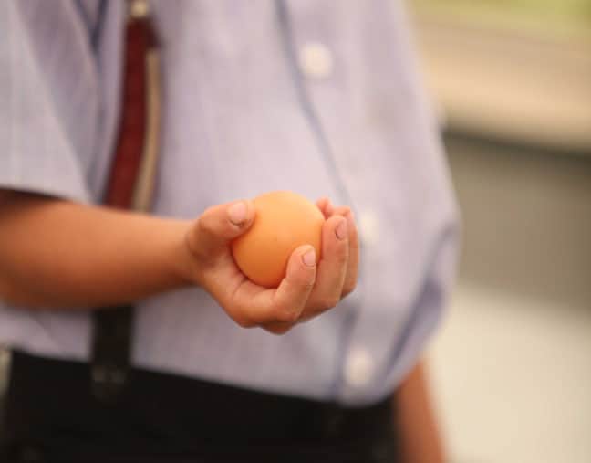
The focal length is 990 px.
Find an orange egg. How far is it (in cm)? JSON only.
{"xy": [277, 236], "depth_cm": 48.9}
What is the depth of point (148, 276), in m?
0.560
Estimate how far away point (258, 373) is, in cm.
64.3
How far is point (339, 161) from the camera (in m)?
0.666
